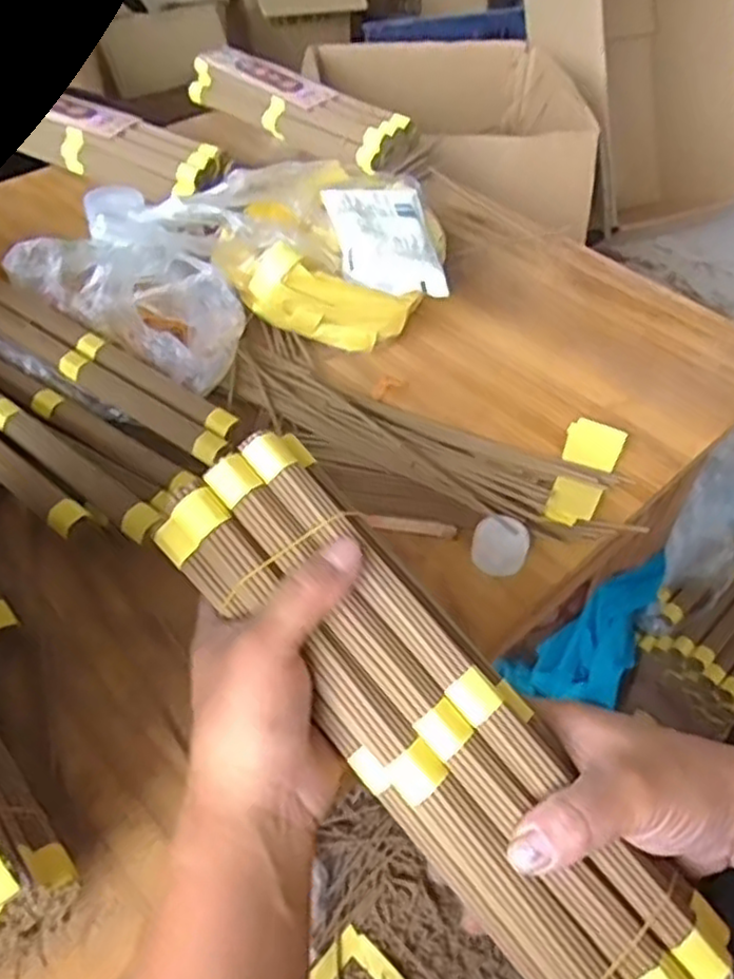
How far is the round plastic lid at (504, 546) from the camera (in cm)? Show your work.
Endpoints: (499, 515), (499, 578)
Actual size ≈ 4.3 cm
Size in pixels = 578 - 515 = 63 px
Focal length ≈ 750 px
Depth = focal length * actual size / size in pixels = 750 * 4.3 / 63 = 51.2 cm
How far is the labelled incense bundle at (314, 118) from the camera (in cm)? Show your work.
Endpoints: (193, 64), (409, 150)
Actual size ≈ 28.5 cm
Size in pixels = sqrt((409 - 193)^2 + (150 - 64)^2) = 232 px
Depth = focal length * actual size / size in pixels = 750 * 28.5 / 232 = 92.1 cm
